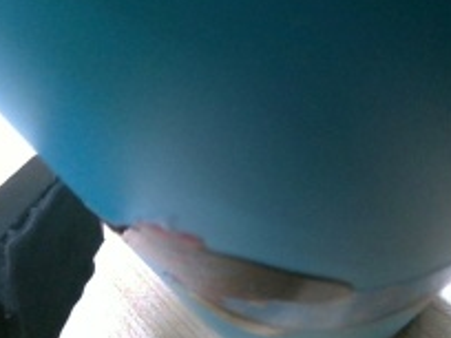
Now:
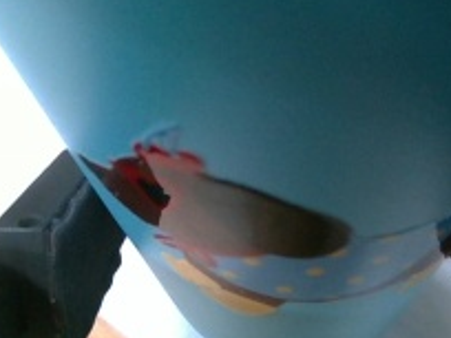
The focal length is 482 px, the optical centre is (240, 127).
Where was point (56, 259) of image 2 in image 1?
on the gripper
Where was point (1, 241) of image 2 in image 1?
on the gripper
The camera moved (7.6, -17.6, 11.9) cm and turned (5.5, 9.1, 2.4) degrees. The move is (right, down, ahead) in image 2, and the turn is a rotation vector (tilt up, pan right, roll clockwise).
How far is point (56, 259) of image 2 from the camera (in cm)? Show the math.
In image 1: it moves with the camera, so can't triangulate
Estimated depth ≈ 6.7 cm
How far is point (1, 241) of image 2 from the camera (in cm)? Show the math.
In image 1: it moves with the camera, so can't triangulate
Estimated depth ≈ 6.5 cm
